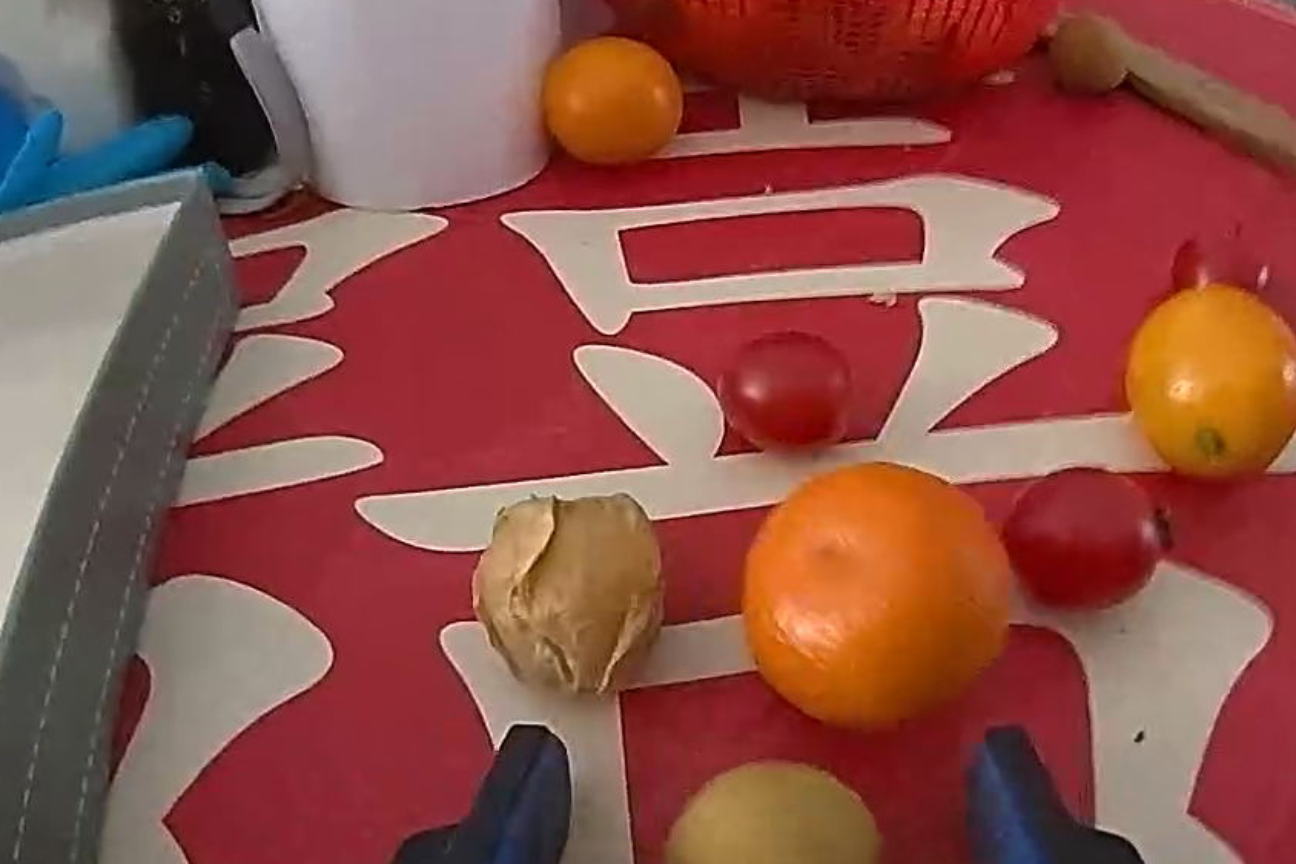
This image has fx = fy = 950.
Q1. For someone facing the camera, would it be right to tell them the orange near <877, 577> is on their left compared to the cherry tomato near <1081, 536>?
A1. No

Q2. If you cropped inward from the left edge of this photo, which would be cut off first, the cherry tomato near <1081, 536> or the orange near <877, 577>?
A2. The orange

